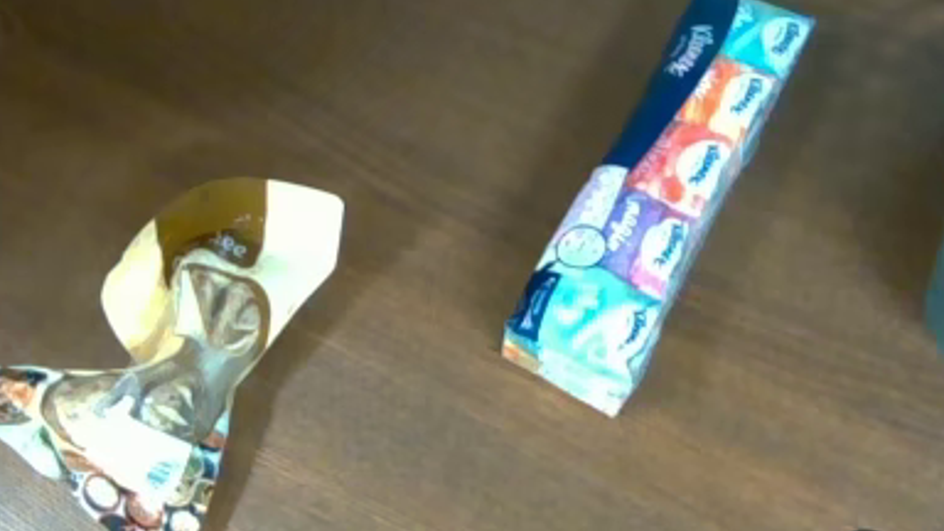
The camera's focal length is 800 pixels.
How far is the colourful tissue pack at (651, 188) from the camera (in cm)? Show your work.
Physical span ≈ 6.4 cm
Opposite edges: (603, 164), (711, 218)
Span in the image = √((711 − 603)² + (218 − 164)²) = 121 px
Distance from the camera = focal length × physical span ÷ span in the image = 800 × 6.4 ÷ 121 = 42.3 cm
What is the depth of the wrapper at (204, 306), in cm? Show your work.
Physical span ≈ 20.0 cm
Opposite edges: (56, 480), (305, 189)
Span in the image = √((305 − 56)² + (480 − 189)²) = 383 px
Distance from the camera = focal length × physical span ÷ span in the image = 800 × 20.0 ÷ 383 = 41.8 cm
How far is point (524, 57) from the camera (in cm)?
54.0
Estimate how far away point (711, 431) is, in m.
0.438
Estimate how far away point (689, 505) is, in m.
0.424
